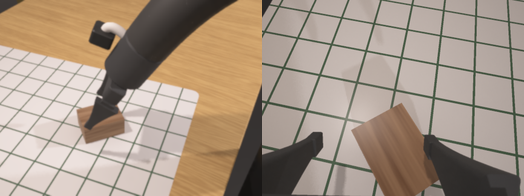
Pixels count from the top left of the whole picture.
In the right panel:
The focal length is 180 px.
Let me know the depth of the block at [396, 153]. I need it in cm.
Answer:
The depth is 16.3 centimetres.
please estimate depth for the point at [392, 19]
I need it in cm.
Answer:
Roughly 27.2 centimetres from the viewpoint.
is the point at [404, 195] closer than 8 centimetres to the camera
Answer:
No
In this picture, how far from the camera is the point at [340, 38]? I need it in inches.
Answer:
About 9.9 inches from the camera.
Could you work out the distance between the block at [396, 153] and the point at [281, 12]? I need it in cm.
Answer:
It's about 27.1 centimetres.
